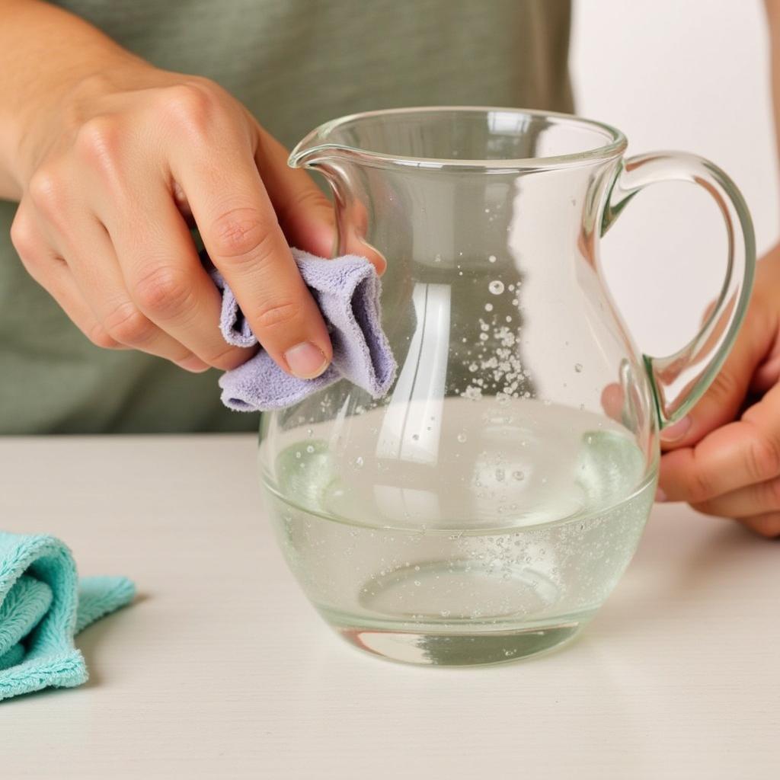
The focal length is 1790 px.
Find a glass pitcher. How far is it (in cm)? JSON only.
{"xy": [486, 385], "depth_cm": 64.8}
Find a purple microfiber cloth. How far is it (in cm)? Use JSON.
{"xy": [344, 327], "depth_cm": 63.1}
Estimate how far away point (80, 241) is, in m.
0.680
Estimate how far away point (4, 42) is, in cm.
81.3
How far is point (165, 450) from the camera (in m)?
0.919
